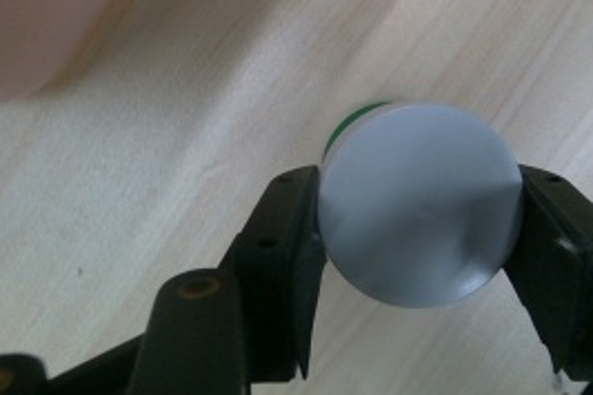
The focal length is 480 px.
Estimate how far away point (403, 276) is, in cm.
9.2
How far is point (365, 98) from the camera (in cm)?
14.6
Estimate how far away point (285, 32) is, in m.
0.14
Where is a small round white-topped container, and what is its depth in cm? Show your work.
Location: (420, 205)
Endpoints: (419, 103), (419, 307)
Size in pixels = 307 - 103 = 204 px
Real size: about 3.9 cm
Depth = focal length * real size / size in pixels = 480 * 3.9 / 204 = 9.2 cm
